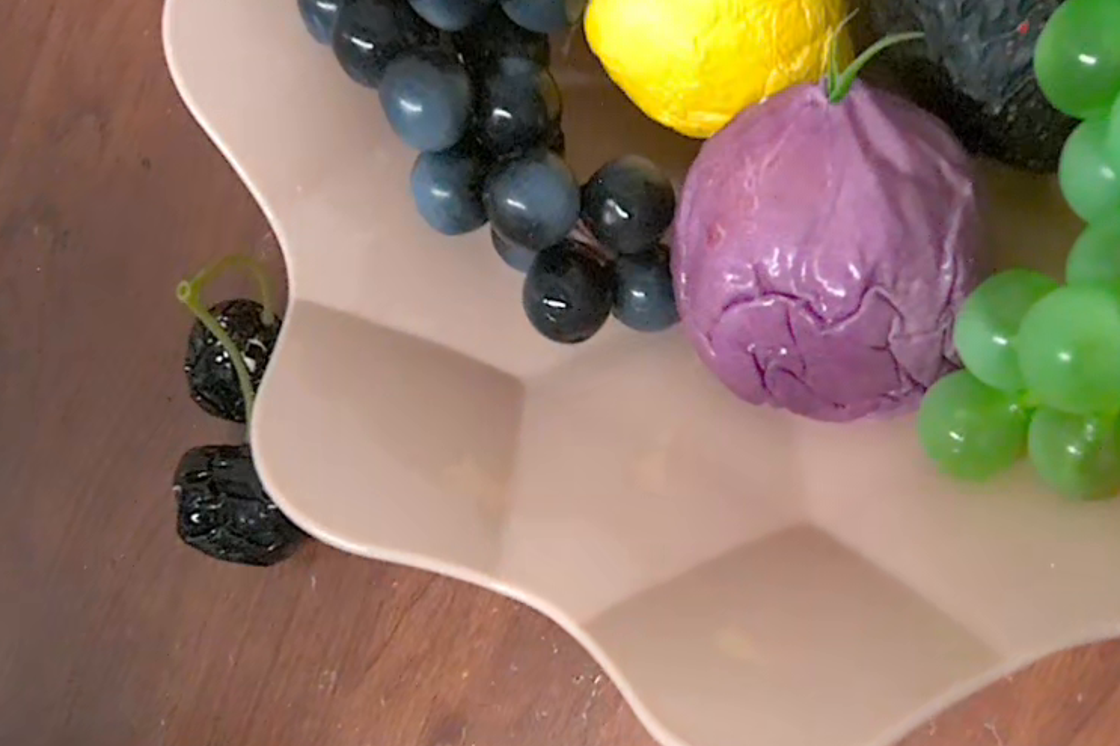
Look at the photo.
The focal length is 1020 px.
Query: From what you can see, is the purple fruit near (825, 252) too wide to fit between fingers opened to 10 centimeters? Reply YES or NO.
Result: NO
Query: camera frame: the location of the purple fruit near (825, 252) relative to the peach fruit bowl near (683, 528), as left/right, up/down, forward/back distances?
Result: right 2.3 centimeters, up 4.5 centimeters, back 2.6 centimeters
